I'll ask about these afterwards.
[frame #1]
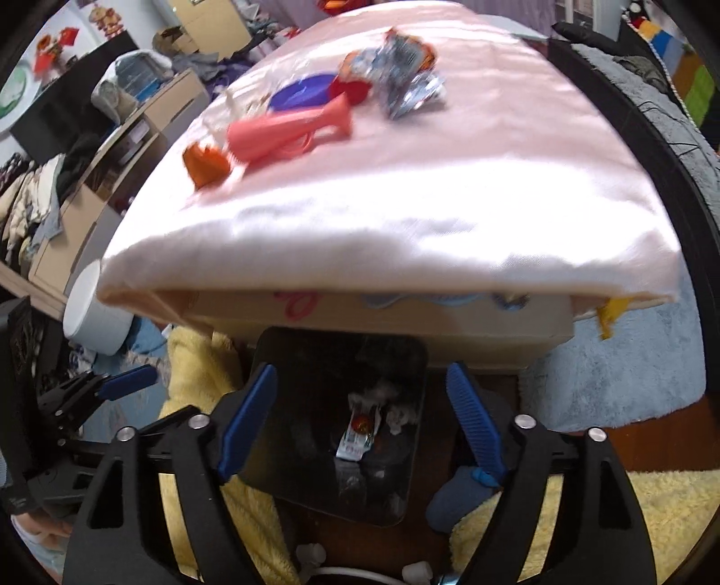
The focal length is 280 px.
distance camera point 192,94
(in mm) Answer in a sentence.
The distance between the lens and point 192,94 is 1125mm.

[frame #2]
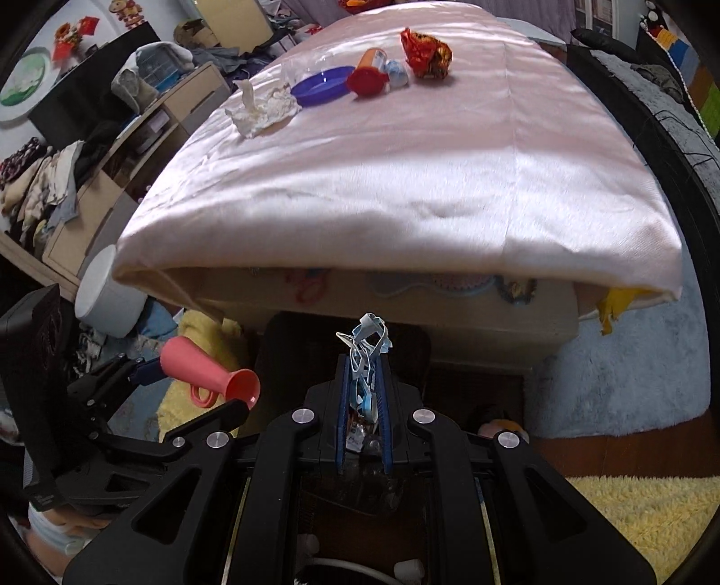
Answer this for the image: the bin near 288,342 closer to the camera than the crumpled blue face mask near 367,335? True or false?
false

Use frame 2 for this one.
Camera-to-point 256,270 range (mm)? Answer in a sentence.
Point 256,270 is at a depth of 331mm.

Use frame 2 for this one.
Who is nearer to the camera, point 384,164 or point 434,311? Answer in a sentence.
Of point 434,311 and point 384,164, the one nearer the lens is point 384,164.

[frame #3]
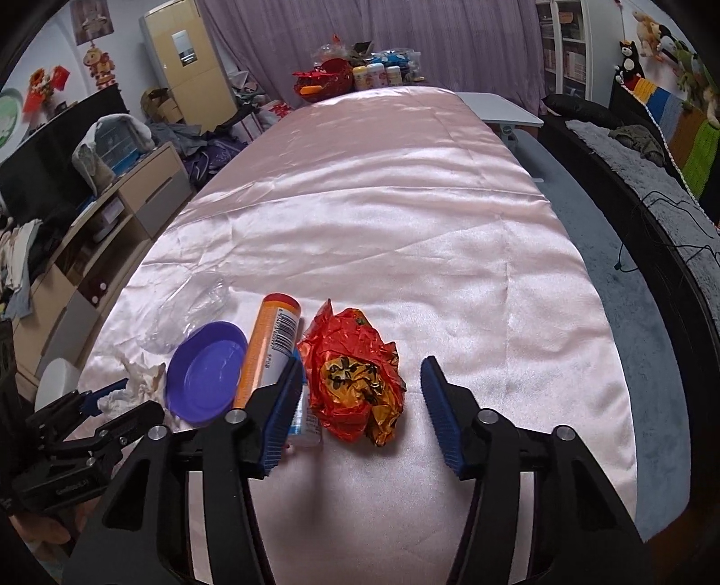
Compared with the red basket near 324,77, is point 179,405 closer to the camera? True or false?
true

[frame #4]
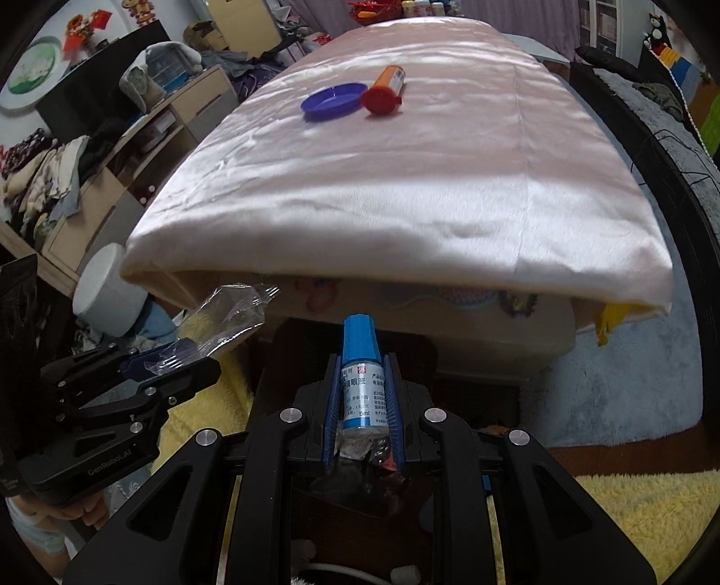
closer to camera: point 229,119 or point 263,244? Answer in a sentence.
Checking point 229,119 against point 263,244, the one with less depth is point 263,244.

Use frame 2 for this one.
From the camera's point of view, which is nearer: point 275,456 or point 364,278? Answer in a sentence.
In the comparison between point 275,456 and point 364,278, the closer to the camera is point 275,456.

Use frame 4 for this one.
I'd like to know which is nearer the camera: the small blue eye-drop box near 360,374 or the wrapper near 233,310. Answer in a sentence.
Looking at the small blue eye-drop box near 360,374 and the wrapper near 233,310, what sits nearer the lens is the small blue eye-drop box.

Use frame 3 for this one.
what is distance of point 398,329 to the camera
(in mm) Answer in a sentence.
Along the camera's viewing axis, point 398,329 is 168mm out.

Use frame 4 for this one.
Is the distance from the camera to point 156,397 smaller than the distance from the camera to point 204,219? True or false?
true

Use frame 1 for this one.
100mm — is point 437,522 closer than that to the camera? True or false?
false

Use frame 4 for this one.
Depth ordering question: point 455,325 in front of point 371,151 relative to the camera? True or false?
false

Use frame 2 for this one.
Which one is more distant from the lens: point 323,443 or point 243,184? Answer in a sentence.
Between point 323,443 and point 243,184, the one lying at greater depth is point 243,184.

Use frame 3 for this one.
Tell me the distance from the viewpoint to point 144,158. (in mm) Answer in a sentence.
Point 144,158 lies at roughly 1059mm from the camera.

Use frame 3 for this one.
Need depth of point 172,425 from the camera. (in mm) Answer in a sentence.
Point 172,425 lies at roughly 152mm from the camera.

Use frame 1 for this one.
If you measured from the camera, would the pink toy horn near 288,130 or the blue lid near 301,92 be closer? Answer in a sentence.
Comparing how far the pink toy horn near 288,130 and the blue lid near 301,92 are from the camera, the nearer is the pink toy horn.

